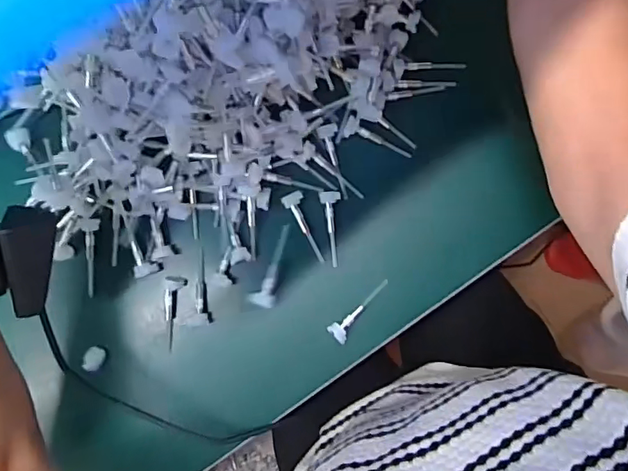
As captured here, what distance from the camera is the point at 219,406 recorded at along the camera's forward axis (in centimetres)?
43.9

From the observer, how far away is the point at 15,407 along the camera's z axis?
0.348 m

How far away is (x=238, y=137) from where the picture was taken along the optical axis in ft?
1.421

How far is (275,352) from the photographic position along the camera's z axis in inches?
17.33

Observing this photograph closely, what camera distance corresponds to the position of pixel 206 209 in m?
0.442

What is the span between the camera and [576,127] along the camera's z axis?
32.0cm

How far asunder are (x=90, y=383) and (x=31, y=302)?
121 mm

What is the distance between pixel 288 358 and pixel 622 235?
27.6 cm

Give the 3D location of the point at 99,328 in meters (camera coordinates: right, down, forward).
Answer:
(-0.186, 0.081, 0.447)

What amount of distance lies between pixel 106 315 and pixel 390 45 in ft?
1.118

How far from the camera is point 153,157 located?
1.390 ft

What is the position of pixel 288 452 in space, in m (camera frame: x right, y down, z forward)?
(-0.031, 0.266, 0.626)

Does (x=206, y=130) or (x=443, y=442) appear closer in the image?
(x=443, y=442)

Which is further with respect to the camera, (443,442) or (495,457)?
(443,442)

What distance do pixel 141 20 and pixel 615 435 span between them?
1.258ft

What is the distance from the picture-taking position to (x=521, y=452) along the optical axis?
28.3cm

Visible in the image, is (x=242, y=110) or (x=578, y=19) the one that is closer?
(x=578, y=19)

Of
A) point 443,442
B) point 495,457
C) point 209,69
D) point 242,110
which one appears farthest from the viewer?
point 242,110

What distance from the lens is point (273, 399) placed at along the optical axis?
0.439 metres

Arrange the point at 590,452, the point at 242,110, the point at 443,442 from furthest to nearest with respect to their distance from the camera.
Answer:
the point at 242,110 → the point at 443,442 → the point at 590,452

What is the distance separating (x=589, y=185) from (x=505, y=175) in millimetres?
116

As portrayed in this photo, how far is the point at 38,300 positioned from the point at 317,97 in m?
0.265

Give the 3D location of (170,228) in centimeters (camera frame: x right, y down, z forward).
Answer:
(-12.4, -0.6, 44.1)
